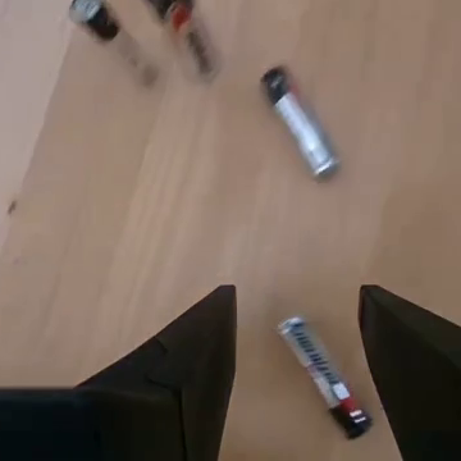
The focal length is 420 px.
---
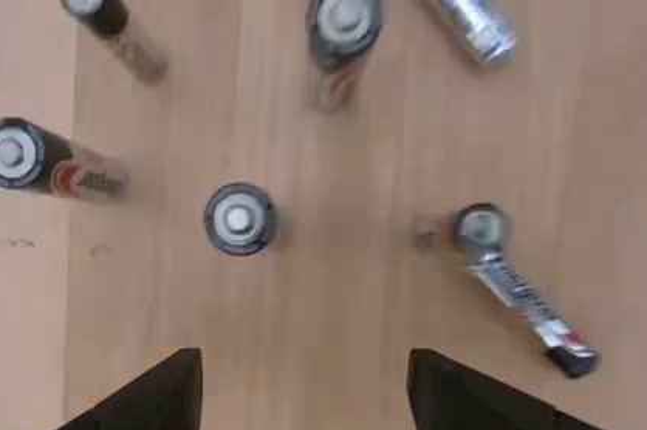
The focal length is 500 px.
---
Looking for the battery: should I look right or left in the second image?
left
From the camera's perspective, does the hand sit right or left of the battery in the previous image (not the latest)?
left
